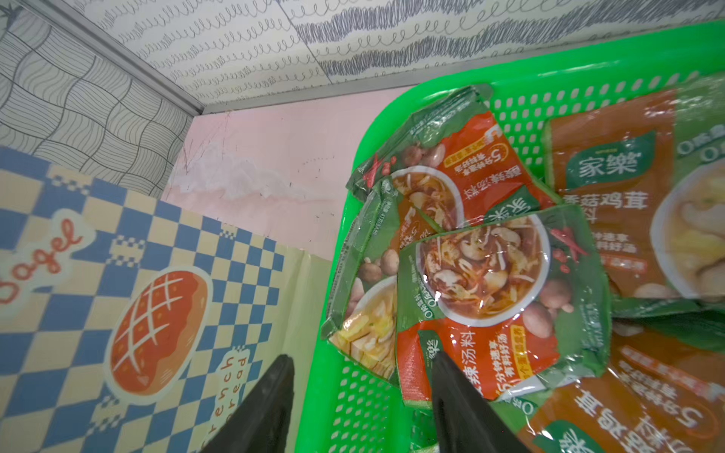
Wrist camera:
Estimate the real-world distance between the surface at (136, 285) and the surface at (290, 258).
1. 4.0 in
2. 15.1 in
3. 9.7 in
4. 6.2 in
1
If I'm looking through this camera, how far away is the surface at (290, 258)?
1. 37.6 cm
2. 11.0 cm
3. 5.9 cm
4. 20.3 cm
4
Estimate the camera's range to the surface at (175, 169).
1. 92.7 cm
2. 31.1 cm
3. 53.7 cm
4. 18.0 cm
3
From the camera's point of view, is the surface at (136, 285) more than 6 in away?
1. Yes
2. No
2
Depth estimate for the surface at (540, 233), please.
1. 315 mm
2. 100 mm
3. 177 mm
3
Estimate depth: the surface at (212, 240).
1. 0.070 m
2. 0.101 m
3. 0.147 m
3
